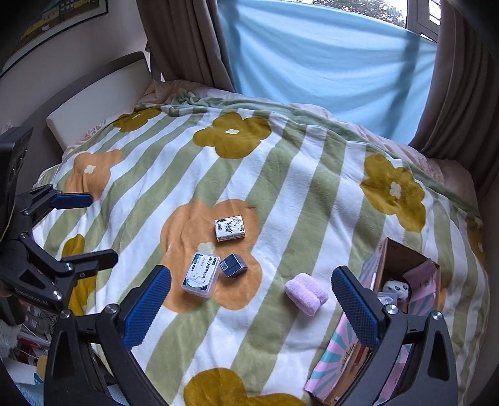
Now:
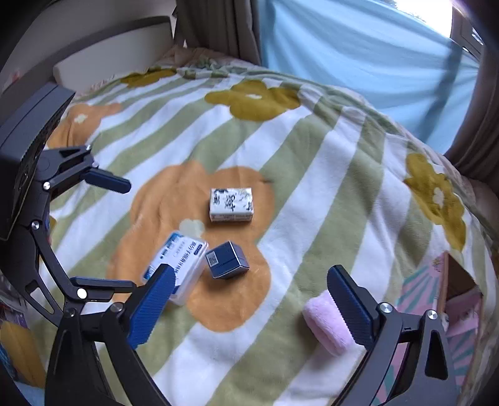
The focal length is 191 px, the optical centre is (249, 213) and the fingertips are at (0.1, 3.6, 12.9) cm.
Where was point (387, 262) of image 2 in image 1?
[345, 250]
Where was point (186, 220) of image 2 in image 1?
[201, 243]
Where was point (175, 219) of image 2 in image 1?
[194, 244]
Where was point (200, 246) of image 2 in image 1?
[215, 259]
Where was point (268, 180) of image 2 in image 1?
[252, 206]
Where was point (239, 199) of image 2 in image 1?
[234, 224]
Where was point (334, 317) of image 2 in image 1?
[303, 290]
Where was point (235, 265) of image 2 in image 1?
[238, 267]
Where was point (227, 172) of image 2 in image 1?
[222, 205]
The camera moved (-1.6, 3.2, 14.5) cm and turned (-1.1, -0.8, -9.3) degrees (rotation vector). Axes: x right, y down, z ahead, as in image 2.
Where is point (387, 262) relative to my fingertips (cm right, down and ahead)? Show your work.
Same point in image 1: (345, 250)
Lens distortion: too large to triangulate
Depth: about 24.4 cm
Right of the camera: about 22.3 cm
Down from the camera: about 8.1 cm
From the fingertips = (right, down, depth) - fingertips = (22.3, 8.1, 24.4) - (0.1, 3.6, 12.9) = (22.2, 4.5, 11.5) cm
Between the fingers? no
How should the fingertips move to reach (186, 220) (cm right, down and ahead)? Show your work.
Same point in image 1: (201, 243)
Lens distortion: small
Corrected for the turn = (201, 243) rotated by (1.1, 0.8, 9.3) degrees = (200, 231)
Disparity in x = 200 - 186 = 14 px
Pixels from centre = 200 - 249 = -49 px
Depth = (focal length * move right - pixels from centre * move ahead) / disparity = (191 * (-1.6) - (-49) * 14.5) / 14 = (-305.6 - (-710.5)) / 14 = 404.9 / 14 = 28.9 cm
Right of the camera: about -10.0 cm
Down from the camera: about 1.1 cm
From the fingertips = (right, down, depth) - fingertips = (-10.0, 1.1, 28.9) - (0.1, 3.6, 12.9) = (-10.1, -2.5, 16.0) cm
Between the fingers? no
